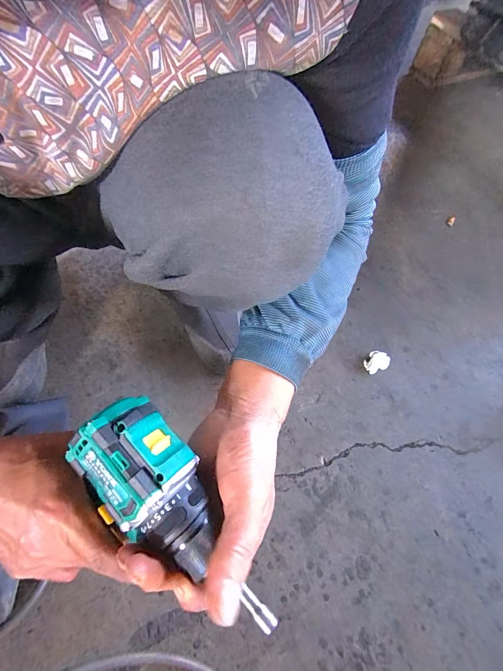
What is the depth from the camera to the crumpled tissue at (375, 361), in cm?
60.8
